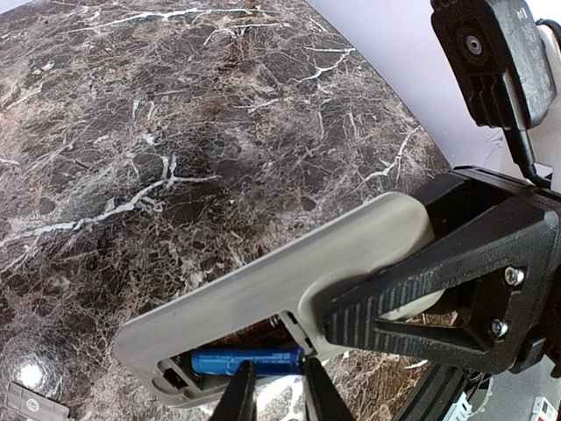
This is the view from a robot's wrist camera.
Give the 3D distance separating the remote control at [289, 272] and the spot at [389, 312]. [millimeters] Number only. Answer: 36
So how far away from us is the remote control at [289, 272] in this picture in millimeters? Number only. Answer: 93
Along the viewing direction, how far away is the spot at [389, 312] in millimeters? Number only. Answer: 90
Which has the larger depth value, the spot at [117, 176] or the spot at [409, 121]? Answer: spot at [409, 121]
